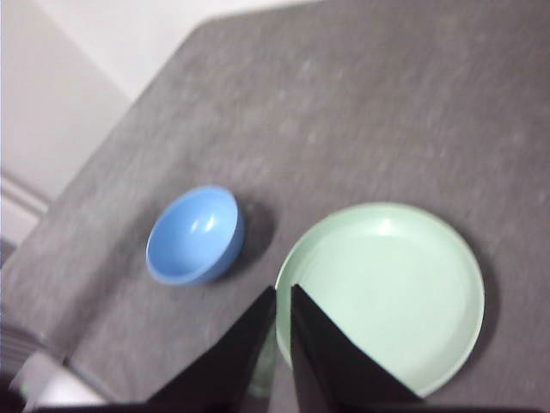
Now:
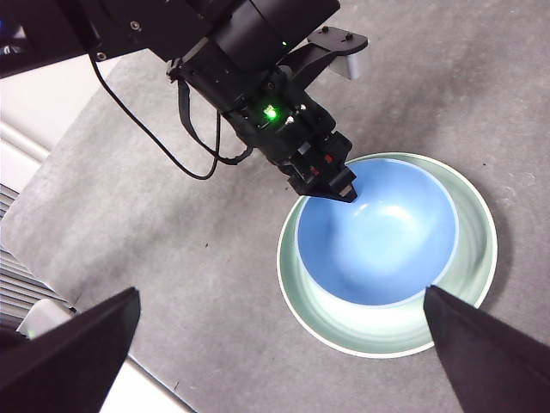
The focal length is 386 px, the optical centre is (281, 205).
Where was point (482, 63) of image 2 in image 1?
[456, 118]
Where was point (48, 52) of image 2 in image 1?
moved
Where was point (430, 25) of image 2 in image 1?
[406, 84]
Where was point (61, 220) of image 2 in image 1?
[57, 274]
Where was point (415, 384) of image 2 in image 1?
out of view
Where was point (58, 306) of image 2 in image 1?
[52, 362]
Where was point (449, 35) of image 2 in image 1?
[424, 93]
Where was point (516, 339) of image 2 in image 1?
on the gripper
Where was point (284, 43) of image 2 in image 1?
moved
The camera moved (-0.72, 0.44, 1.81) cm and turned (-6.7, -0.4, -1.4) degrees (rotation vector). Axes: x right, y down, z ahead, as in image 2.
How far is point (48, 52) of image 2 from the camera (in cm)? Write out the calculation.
In image 1: it moved, so can't triangulate
Estimated depth ≈ 23.3 cm
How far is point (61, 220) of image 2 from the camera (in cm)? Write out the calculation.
In image 1: (57, 274)
Lens distortion: small
With the camera's turn undone = (57, 274) rotated by (6.7, 0.4, 1.4) degrees = (62, 223)
Shift in y = 223 − 220 = 3 px, too small to triangulate
Estimated depth ≈ 63.4 cm
